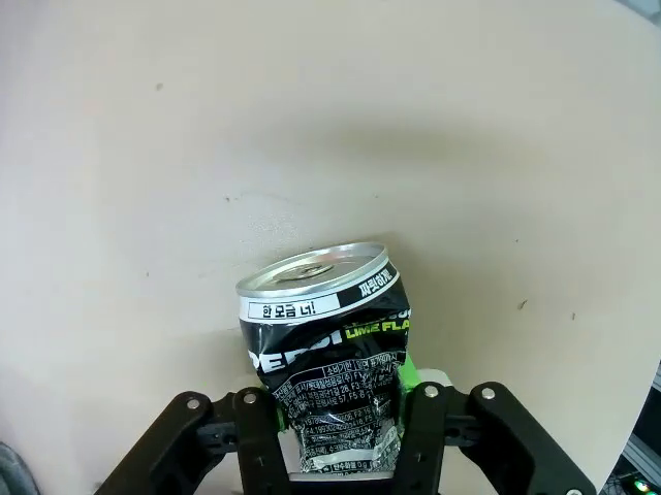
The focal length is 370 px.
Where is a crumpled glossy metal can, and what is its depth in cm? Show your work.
Pixel: (328, 356)
Opposite edges: (262, 384), (407, 346)
Size in pixels = sqrt((407 - 262)**2 + (384 - 346)**2) = 150 px
Actual size ~ 4.7 cm
Distance = focal length * actual size / size in pixels = 370 * 4.7 / 150 = 11.6 cm
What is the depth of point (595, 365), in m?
0.165
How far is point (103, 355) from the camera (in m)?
0.168
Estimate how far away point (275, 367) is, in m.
0.109
